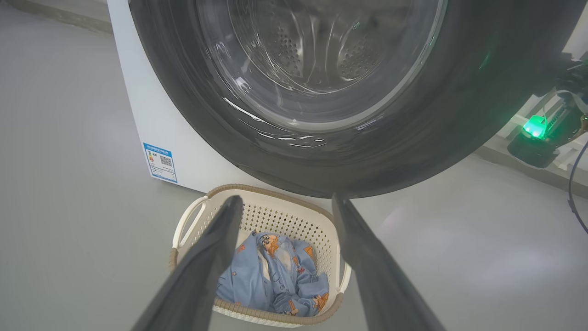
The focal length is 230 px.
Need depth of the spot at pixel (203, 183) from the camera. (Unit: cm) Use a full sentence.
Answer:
The camera sees the spot at pixel (203, 183) at a depth of 55.6cm.
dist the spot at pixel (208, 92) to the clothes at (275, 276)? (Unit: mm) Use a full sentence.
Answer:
Going straight from the spot at pixel (208, 92) to the clothes at (275, 276) covers 345mm.
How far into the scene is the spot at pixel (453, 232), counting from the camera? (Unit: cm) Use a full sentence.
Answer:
From the viewpoint of this photo, the spot at pixel (453, 232) is 70.0cm away.
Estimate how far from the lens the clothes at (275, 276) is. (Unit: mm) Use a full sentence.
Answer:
In camera coordinates, the clothes at (275, 276) has a depth of 422mm.
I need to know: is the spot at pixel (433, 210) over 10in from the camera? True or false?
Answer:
true
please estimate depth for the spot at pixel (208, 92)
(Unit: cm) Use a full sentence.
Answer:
Looking through the camera, the spot at pixel (208, 92) is about 36.2cm away.
